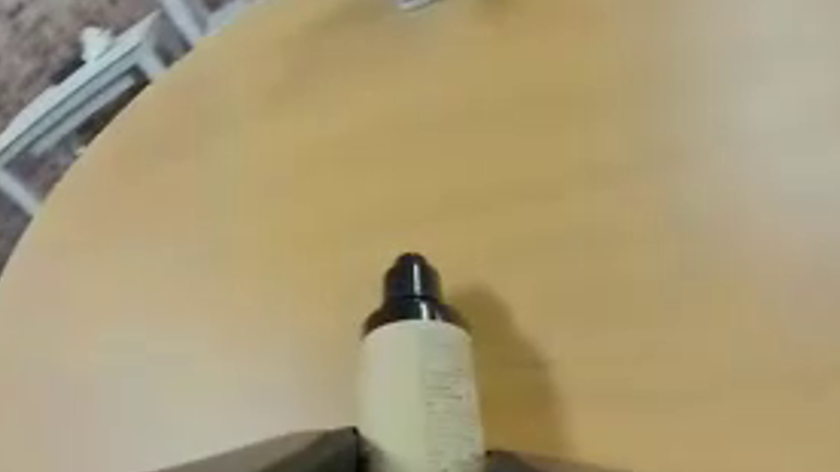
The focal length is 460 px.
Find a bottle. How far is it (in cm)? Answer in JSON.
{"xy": [421, 403], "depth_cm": 10.6}
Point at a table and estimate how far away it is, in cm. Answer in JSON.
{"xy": [805, 184], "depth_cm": 13.4}
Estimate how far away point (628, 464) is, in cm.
10.1
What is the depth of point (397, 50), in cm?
33.6
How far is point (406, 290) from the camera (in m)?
0.123
